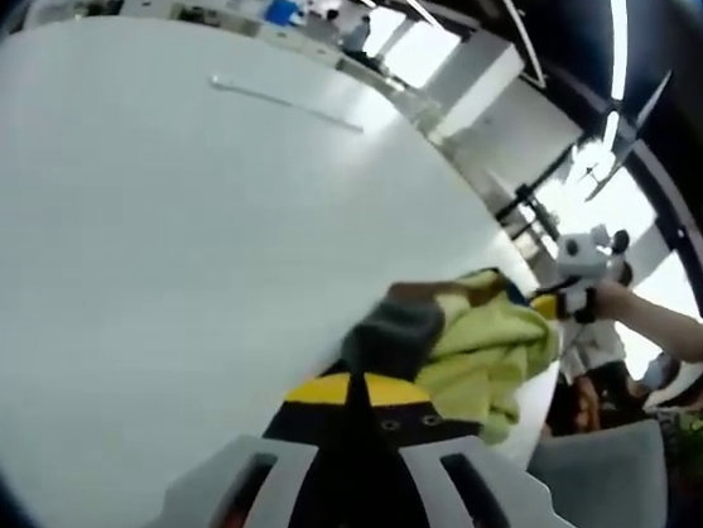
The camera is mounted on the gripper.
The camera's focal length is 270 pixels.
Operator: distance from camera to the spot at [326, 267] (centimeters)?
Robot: 19.2 cm
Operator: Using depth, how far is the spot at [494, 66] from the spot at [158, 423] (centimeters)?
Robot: 460.8 cm
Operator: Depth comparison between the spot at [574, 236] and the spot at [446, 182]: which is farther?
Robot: the spot at [446, 182]
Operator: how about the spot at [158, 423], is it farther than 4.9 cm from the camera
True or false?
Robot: true
